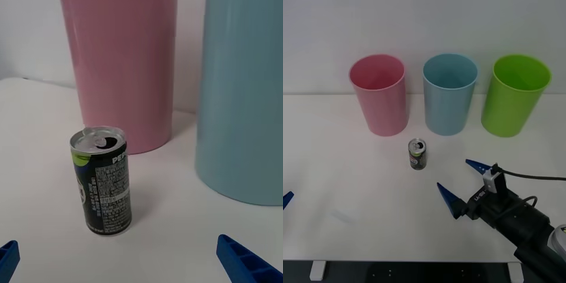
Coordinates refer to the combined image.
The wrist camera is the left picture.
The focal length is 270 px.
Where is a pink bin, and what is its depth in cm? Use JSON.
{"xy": [123, 62], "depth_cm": 34.1}
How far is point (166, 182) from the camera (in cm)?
35.2
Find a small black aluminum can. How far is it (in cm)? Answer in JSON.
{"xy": [102, 182], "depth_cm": 24.3}
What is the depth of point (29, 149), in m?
0.461
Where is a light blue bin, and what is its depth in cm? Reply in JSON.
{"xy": [245, 86], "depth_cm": 24.1}
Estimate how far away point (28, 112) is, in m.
0.609
